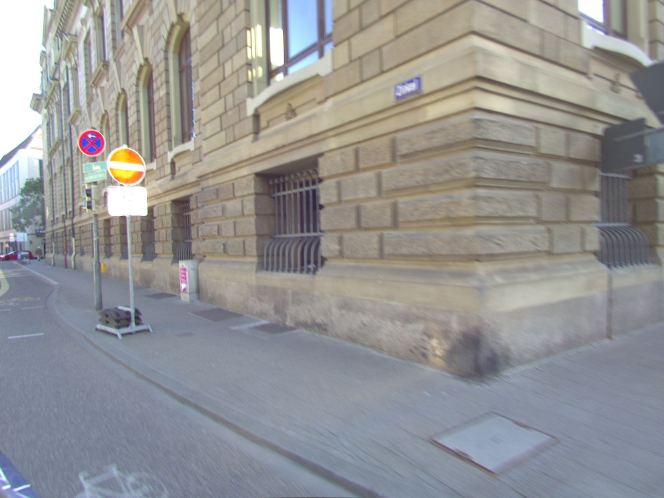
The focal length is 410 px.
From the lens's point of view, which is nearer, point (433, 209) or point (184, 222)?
point (433, 209)

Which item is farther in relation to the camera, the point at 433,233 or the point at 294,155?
the point at 294,155

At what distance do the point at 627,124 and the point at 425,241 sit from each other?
10.0 ft

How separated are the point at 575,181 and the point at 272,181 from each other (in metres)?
4.92

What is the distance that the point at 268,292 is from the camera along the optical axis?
7.38 metres

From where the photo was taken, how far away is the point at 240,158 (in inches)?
314

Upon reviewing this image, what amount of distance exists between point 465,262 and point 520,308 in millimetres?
746

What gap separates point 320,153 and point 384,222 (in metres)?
1.73

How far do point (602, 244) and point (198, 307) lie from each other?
7.80m

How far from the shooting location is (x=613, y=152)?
18.3 ft

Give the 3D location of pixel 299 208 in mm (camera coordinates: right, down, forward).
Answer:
(-661, -797, 8268)

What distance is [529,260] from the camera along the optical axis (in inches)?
190

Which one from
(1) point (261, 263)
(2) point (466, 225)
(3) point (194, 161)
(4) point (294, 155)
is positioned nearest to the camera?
(2) point (466, 225)

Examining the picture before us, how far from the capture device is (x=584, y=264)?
214 inches

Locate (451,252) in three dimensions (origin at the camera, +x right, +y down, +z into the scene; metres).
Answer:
(1.28, 0.03, 4.51)

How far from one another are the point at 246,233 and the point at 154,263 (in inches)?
260

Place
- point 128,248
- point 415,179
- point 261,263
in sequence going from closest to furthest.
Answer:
1. point 415,179
2. point 261,263
3. point 128,248

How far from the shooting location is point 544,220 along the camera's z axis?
16.2 ft

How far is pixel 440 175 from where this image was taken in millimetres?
4564

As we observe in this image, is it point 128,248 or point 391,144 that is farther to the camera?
point 128,248

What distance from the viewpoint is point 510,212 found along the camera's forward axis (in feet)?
14.5

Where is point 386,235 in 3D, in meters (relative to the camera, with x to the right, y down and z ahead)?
(0.69, -0.16, 5.32)

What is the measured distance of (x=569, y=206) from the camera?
5.23m
